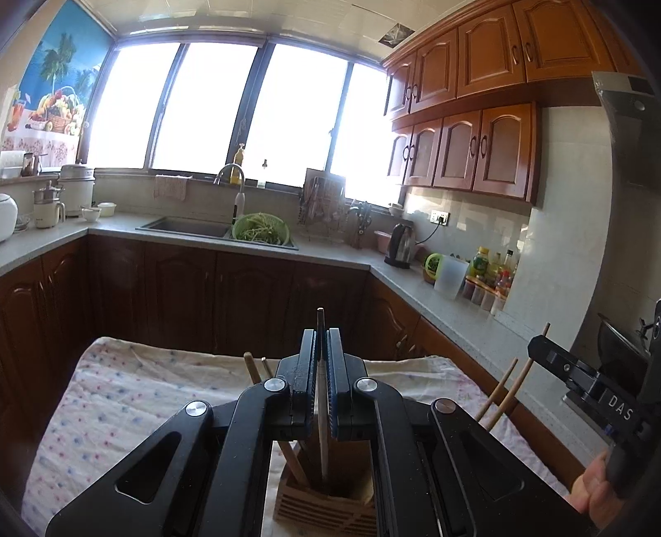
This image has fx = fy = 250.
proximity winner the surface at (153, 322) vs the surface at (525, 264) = the surface at (525, 264)
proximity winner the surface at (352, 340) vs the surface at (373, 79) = the surface at (352, 340)
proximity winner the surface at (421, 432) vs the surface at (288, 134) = the surface at (421, 432)
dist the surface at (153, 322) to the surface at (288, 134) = 1.47 m
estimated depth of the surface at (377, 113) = 1.61 m
